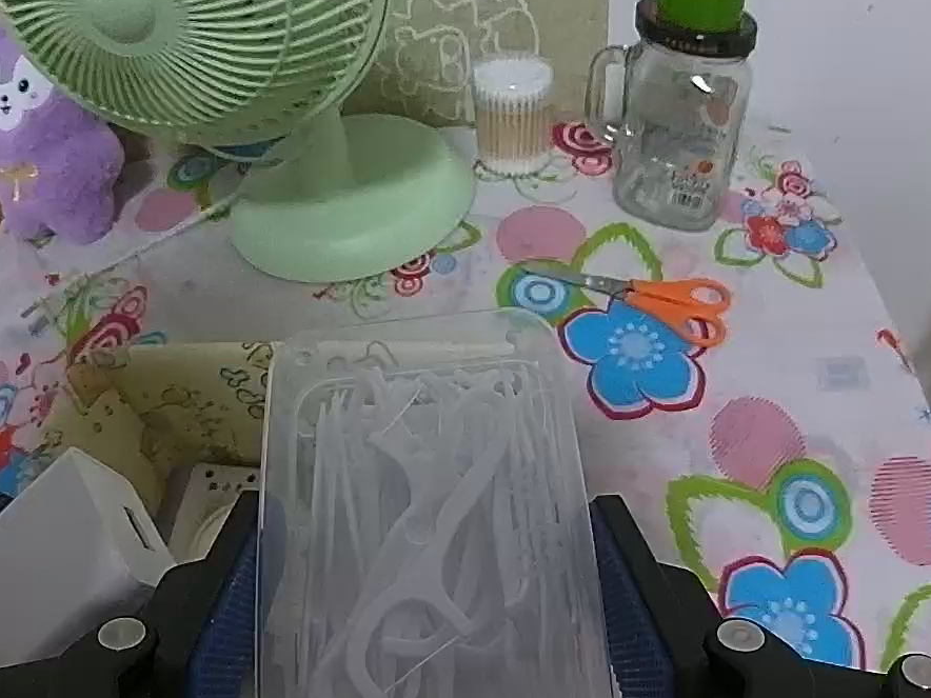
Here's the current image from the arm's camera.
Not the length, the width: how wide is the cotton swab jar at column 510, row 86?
5.4 centimeters.
